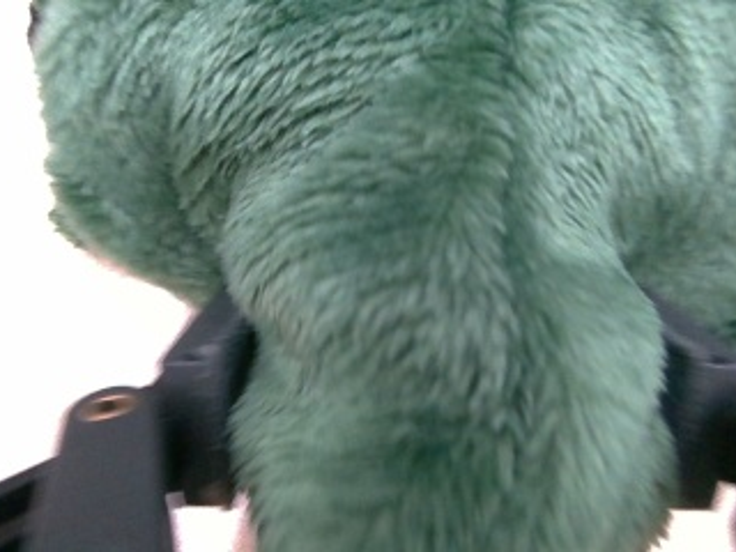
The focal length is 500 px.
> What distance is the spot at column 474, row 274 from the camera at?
6.7 centimetres
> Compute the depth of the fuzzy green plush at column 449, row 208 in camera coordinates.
6.9 centimetres
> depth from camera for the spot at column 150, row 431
6.4 centimetres
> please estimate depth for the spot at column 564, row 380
6.4 centimetres
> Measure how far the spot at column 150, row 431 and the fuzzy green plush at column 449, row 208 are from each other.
4.9 centimetres
